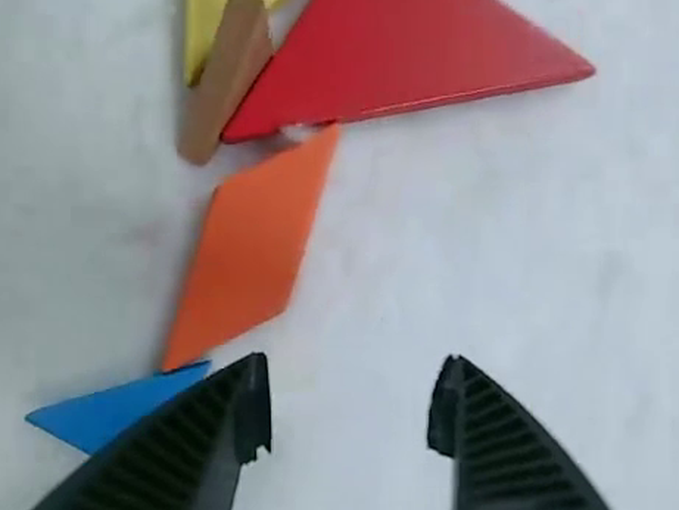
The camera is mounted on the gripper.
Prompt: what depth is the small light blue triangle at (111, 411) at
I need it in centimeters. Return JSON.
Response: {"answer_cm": 16.7}

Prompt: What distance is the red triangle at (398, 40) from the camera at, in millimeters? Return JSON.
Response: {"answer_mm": 171}

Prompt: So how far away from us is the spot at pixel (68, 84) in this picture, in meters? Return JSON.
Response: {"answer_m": 0.170}

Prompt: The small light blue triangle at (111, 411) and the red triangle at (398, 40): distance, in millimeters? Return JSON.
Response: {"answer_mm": 119}

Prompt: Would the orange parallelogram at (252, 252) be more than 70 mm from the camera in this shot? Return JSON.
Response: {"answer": true}

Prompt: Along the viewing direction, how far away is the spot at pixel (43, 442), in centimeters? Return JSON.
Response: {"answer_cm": 17.2}

